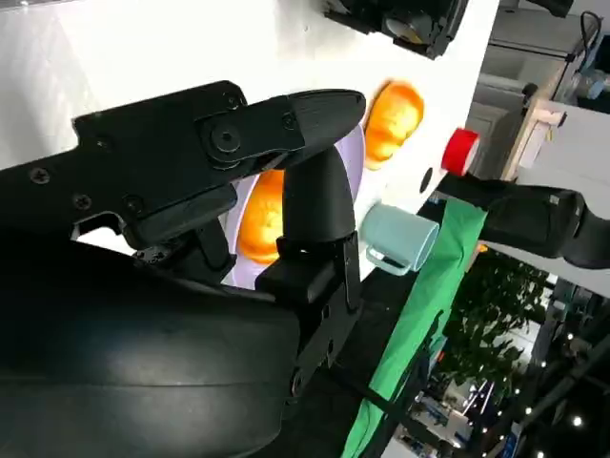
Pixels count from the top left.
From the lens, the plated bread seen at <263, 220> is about 12 in away.
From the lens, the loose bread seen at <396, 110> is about 16 in away.
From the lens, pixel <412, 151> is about 24 in away.
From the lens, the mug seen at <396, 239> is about 21 in away.
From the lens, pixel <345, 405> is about 32 in away.
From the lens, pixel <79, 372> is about 2 in away.
